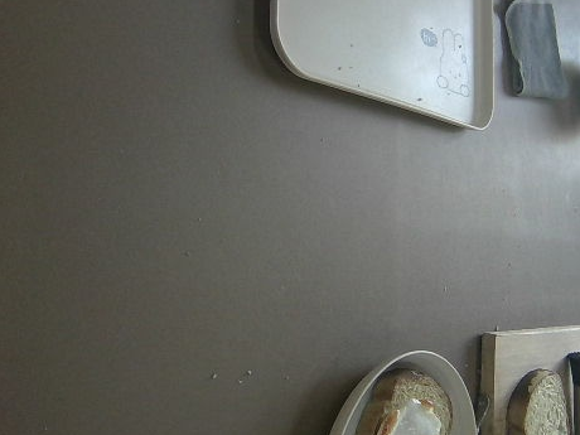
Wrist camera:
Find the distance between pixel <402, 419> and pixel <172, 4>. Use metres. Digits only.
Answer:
0.340
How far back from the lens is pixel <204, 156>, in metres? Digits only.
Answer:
0.369
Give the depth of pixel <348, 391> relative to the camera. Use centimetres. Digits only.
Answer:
45.6
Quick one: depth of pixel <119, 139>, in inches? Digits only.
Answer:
13.0
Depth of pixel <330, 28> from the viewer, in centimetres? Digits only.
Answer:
44.7
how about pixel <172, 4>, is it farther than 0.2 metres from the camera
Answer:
yes
